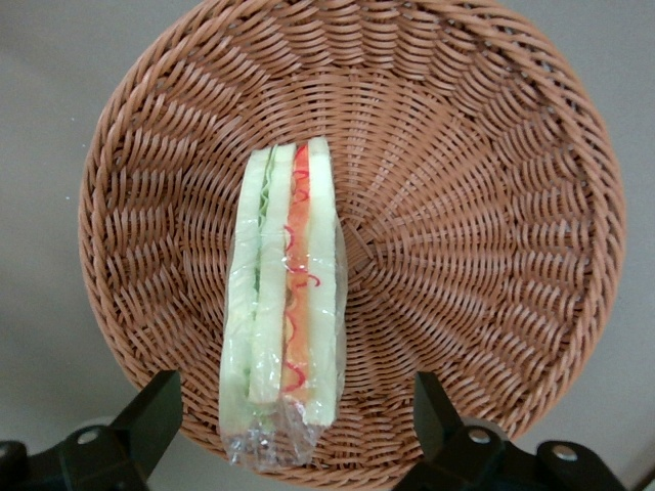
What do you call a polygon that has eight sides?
An octagon

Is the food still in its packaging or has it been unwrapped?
It is still in its clear plastic packaging.

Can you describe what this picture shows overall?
A round, brown woven basket sits on a plain grey surface, seen from above. Inside it is a sandwich in clear wrapping, with pale bread and green and orange-red fillings. Two black gripper fingers reach in from the bottom of the view.

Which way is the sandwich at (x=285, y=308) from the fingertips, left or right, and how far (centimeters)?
0.7 cm to the left, more or less.

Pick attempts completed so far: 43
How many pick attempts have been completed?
43 pick attempts have been completed.

